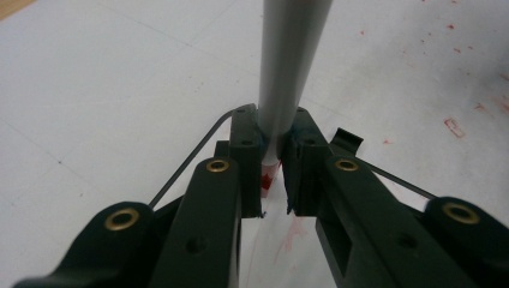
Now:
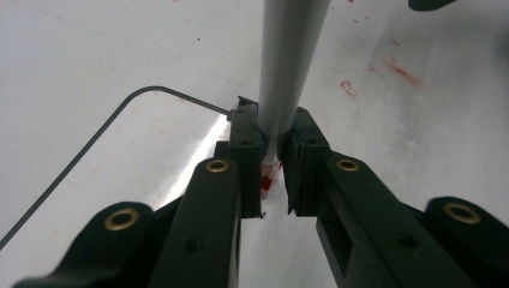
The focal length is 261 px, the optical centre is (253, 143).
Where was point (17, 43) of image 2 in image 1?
[113, 51]
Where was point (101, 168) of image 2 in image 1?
hidden
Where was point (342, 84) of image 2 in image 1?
[446, 122]
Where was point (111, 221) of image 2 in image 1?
on the gripper
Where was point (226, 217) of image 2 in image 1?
on the gripper
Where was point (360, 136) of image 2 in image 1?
[471, 184]
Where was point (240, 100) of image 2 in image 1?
[337, 130]
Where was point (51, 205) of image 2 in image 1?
hidden
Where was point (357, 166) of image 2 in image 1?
on the gripper
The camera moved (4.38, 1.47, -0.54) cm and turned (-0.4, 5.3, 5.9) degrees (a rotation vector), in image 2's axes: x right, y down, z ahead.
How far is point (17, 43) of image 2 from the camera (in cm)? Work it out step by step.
Match in image 1: (113, 51)
Lens distortion: small
Without the rotation = (113, 51) rotated by (0.4, -5.3, -5.9) degrees = (70, 61)
Disparity in x = 70 - 17 = 53 px
Pixels from centre = 70 - 253 = -183 px
Depth = (focal length * move right - pixels from centre * move ahead) / disparity = (261 * 4.38 - (-183) * (-0.54)) / 53 = (1143.18 - 98.82) / 53 = 1044.36 / 53 = 19.7 cm
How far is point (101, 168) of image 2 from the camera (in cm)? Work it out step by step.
Match in image 1: hidden, so can't triangulate
Estimated depth: about 14.4 cm
